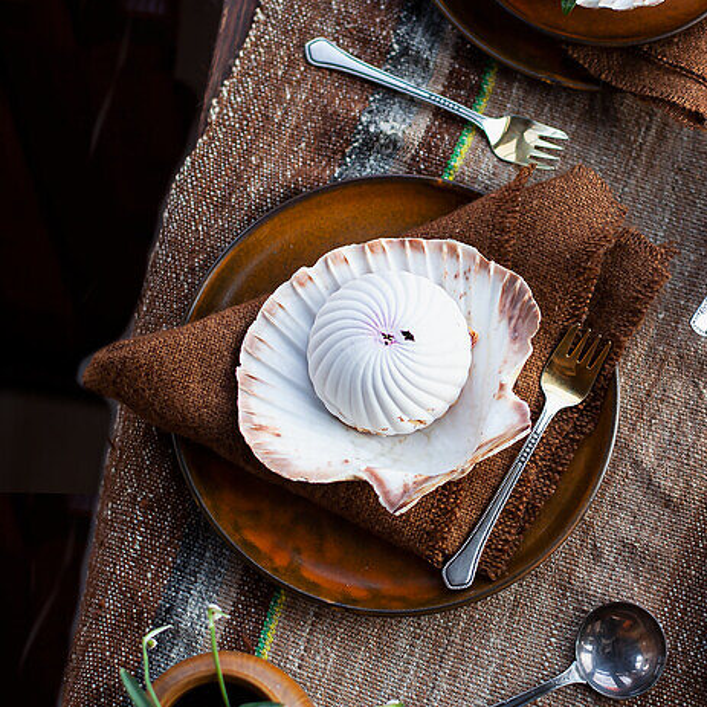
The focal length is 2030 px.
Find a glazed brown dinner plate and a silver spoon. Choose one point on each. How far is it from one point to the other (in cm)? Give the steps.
Glazed brown dinner plate: pixel (304, 522), depth ≈ 94.6 cm
Silver spoon: pixel (597, 666), depth ≈ 96.4 cm
Offset across the image ≈ 15.3 cm
Depth offset = 96.4 - 94.6 = 1.8 cm
Distance = √(offset across the image² + depth offset²) = √(15.3² + 1.8²) = 15.4 cm
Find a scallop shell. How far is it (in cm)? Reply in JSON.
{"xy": [348, 449], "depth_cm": 91.4}
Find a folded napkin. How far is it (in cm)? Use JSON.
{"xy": [506, 232], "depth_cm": 93.5}
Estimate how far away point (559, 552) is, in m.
0.98
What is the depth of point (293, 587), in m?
0.94
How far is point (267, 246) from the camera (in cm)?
96.8
